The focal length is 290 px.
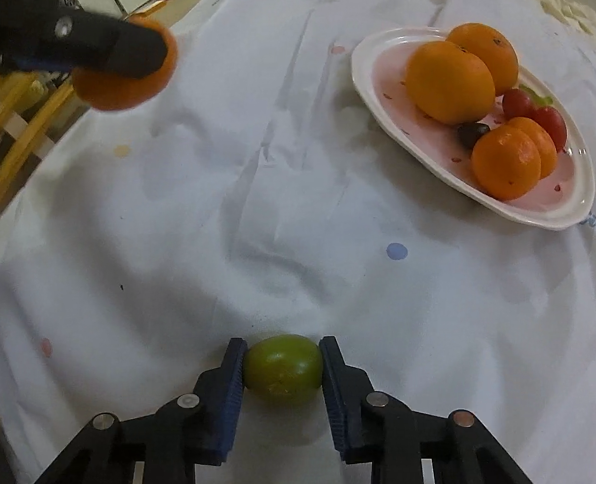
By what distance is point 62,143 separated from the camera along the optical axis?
6.16 inches

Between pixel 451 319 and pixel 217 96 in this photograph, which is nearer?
pixel 451 319

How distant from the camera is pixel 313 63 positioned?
182 mm

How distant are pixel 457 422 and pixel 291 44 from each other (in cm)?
24.8

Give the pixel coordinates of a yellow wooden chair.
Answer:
(33, 137)

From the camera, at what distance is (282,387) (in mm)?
99

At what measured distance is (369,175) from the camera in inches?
5.99

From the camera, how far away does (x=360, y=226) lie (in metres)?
0.14

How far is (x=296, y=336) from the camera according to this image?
114mm

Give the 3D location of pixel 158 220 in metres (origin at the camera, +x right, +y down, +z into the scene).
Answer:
(-0.071, -0.012, 0.137)

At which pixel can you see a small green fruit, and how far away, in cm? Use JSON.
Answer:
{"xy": [283, 374], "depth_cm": 10.0}

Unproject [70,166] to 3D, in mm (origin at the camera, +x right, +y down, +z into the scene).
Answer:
(-146, -55, 142)

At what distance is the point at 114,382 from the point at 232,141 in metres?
0.14

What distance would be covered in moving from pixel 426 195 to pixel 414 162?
21mm

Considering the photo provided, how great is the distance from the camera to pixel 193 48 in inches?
6.71

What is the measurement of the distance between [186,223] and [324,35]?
185 mm

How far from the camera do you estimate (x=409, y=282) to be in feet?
0.43

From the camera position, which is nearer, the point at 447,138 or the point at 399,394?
the point at 399,394

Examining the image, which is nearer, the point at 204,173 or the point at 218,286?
the point at 218,286
